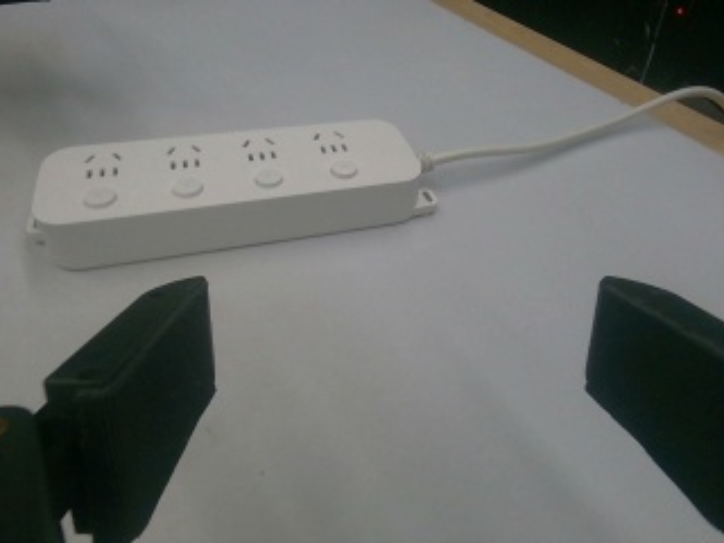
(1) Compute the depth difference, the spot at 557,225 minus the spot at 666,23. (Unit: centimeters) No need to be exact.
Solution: roughly -146 cm
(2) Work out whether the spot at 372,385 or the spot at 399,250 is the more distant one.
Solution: the spot at 399,250
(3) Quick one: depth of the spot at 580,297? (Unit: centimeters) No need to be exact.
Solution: roughly 27 cm
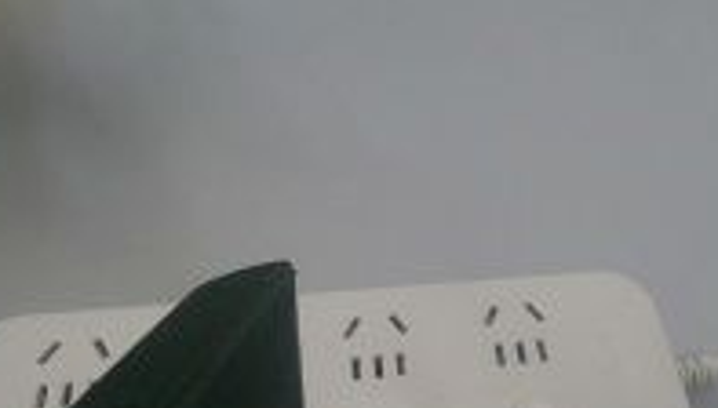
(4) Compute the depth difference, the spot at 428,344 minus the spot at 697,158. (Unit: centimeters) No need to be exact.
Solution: roughly -9 cm
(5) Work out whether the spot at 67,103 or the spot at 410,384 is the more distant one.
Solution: the spot at 67,103
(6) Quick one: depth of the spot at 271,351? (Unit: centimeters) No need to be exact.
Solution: roughly 9 cm
